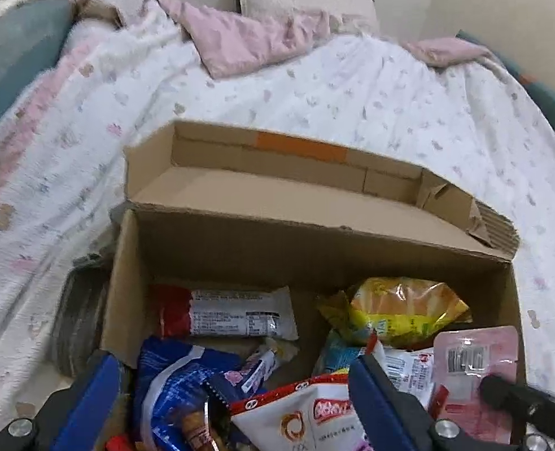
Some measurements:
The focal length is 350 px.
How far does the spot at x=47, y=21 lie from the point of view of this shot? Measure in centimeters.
Approx. 43 cm

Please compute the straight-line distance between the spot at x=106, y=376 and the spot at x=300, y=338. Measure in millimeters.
Approx. 197 mm

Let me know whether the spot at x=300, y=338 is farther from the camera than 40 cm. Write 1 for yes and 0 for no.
0

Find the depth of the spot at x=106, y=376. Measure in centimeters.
Approx. 9 cm

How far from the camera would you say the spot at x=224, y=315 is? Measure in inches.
Approx. 10 in

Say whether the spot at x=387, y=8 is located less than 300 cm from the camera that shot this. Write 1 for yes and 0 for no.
1

